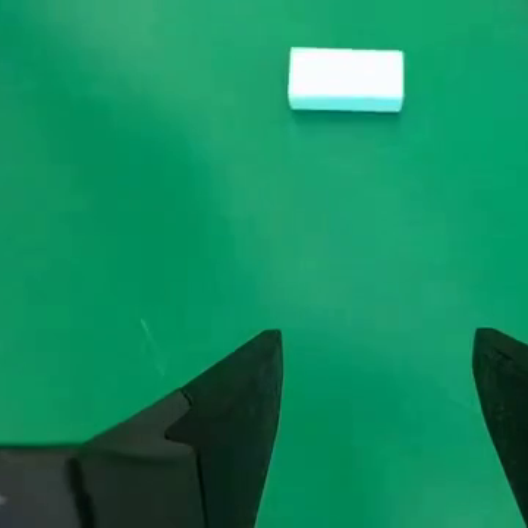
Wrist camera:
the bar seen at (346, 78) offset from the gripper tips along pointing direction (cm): 17.0
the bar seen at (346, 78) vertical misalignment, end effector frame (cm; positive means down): -6.1
